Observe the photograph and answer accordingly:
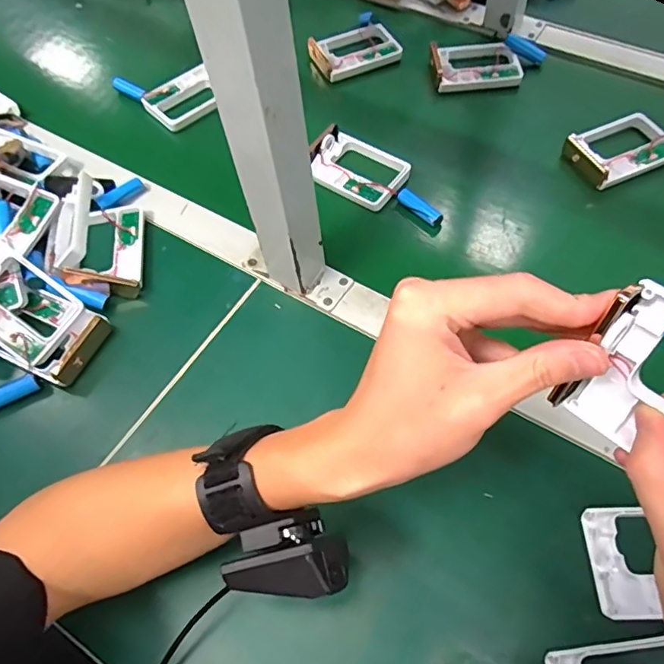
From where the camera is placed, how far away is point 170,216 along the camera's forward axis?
1.742 ft

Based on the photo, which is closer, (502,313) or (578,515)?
(502,313)

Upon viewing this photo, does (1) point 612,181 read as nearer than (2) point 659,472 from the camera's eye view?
No

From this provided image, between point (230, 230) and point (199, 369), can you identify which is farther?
point (230, 230)

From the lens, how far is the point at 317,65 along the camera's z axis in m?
0.64

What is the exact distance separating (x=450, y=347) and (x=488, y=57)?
0.54 metres

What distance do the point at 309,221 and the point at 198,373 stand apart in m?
0.16

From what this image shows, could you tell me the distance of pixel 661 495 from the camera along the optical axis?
19.2 centimetres

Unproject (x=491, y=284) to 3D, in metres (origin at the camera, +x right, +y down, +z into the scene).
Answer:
(0.063, -0.019, 0.203)

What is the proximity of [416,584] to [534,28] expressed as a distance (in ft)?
2.15

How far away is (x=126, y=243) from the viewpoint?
19.77 inches

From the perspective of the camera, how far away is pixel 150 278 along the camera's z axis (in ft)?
1.61

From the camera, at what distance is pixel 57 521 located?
0.29 metres

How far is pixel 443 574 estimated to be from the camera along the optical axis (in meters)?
0.35

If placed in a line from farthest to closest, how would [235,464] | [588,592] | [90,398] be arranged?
[90,398] → [588,592] → [235,464]

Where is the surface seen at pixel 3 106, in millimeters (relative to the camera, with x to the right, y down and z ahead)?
(-378, -258, 620)

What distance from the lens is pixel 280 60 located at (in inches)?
11.81

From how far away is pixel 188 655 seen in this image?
33.2 centimetres

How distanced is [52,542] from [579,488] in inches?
13.10

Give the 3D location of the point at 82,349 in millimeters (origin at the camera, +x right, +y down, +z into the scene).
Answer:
(-208, 15, 439)

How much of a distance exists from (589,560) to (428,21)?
2.179 ft

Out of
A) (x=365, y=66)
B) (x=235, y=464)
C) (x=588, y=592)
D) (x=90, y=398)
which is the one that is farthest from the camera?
(x=365, y=66)

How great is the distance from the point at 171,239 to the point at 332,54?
31.2 cm
